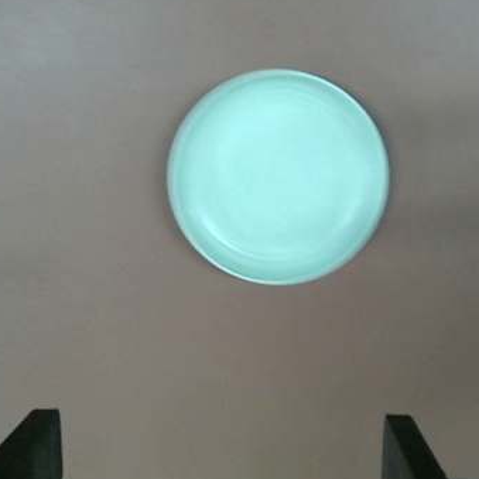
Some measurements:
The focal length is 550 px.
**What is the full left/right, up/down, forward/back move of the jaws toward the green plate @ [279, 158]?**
Right: 3.0 centimeters, up: 10.2 centimeters, forward: 36.5 centimeters.

